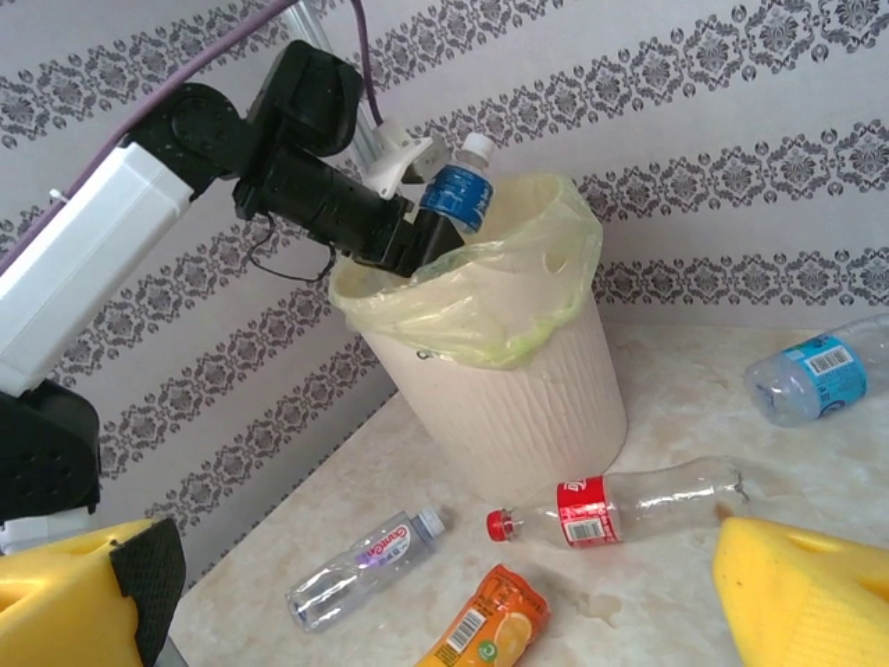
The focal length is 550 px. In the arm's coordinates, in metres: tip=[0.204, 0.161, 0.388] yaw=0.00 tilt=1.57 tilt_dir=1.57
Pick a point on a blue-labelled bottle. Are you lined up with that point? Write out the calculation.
Blue-labelled bottle: at (453, 199)
Where the gripper would land if it went straight down: below the image
Offset right in the image ≈ -0.003 m
Offset up in the image ≈ 0.423 m
Image right, in the arm's axes = (cos(yaw), sin(yaw)) = (cos(0.00), sin(0.00)) = (1.000, 0.000)
Image up, in the arm's axes = (-sin(yaw), cos(yaw)) = (0.000, 1.000)
Move = offset right · image right + offset up · image up = -0.003 · (1.000, 0.000) + 0.423 · (0.000, 1.000) = (-0.003, 0.423) m
Target = tip + move = (0.204, 0.161) + (-0.003, 0.423) = (0.201, 0.584) m
Distance to move = √((-0.003)² + 0.423²) = 0.423 m
Lined up (within 0.02 m)? 0.423 ≥ 0.02, so no
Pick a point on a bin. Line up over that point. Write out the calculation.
Bin: at (535, 410)
Where the gripper would land if it went straight down: below the image
Offset right in the image ≈ -0.009 m
Offset up in the image ≈ 0.377 m
Image right, in the arm's axes = (cos(yaw), sin(yaw)) = (cos(0.00), sin(0.00)) = (1.000, 0.000)
Image up, in the arm's axes = (-sin(yaw), cos(yaw)) = (0.000, 1.000)
Move = offset right · image right + offset up · image up = -0.009 · (1.000, 0.000) + 0.377 · (0.000, 1.000) = (-0.009, 0.377) m
Target = tip + move = (0.204, 0.161) + (-0.009, 0.377) = (0.195, 0.538) m
Distance to move = √((-0.009)² + 0.377²) = 0.377 m
Already lined up (within 0.02 m)? 0.377 ≥ 0.02, so no
